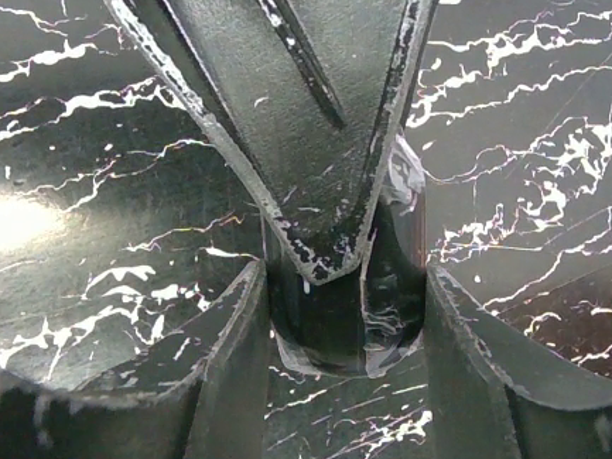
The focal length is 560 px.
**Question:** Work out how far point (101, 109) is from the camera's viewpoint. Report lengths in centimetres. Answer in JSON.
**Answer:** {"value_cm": 34.1}

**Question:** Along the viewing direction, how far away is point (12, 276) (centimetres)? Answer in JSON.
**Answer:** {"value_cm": 31.2}

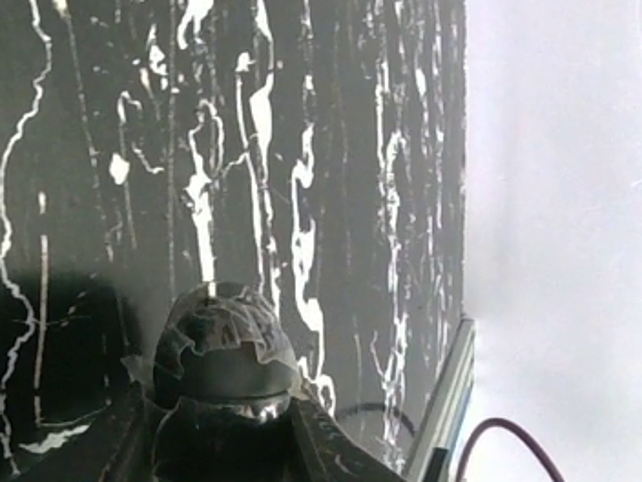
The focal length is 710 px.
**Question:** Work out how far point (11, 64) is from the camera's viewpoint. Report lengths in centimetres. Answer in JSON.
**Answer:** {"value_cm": 12.1}

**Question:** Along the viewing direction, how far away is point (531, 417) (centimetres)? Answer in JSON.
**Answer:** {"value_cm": 78.1}

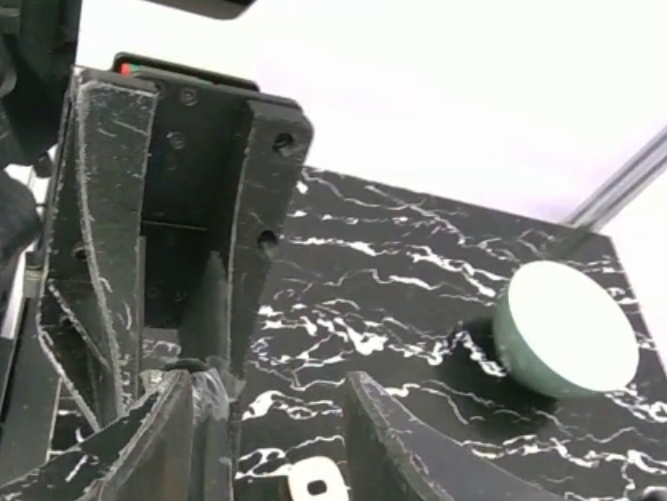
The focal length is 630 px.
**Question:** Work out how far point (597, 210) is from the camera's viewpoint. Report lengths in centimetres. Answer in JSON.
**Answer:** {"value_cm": 92.4}

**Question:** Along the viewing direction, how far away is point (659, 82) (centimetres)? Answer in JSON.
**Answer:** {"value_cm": 77.7}

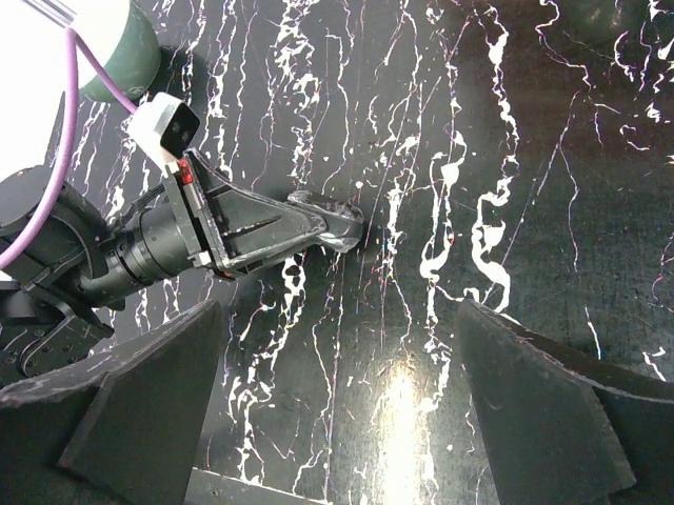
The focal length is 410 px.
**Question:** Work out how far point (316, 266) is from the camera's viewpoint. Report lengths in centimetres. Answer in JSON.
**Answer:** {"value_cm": 36.4}

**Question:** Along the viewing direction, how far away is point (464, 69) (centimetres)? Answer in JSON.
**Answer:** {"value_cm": 34.2}

